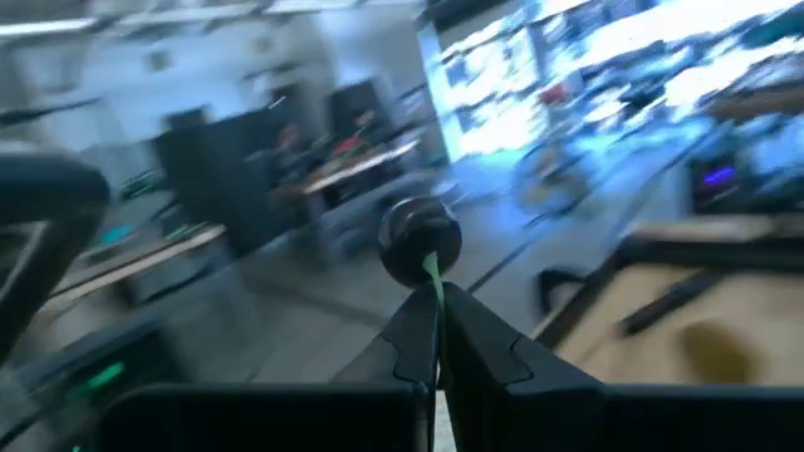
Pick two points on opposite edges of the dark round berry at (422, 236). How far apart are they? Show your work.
Actual size ≈ 2.3 cm
Opposite edges: (380, 260), (455, 218)
Apparent size = sqrt((455 - 380)^2 + (260 - 218)^2) = 86 px
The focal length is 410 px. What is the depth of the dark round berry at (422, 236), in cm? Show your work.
Distance = focal length * actual size / apparent size = 410 * 2.3 / 86 = 11.0 cm
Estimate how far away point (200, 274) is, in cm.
309.8
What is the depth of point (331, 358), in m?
2.485
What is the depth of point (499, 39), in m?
4.282
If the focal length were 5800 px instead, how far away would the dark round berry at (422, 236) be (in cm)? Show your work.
Distance = focal length * actual size / apparent size = 5800 * 2.3 / 86 = 155.1 cm
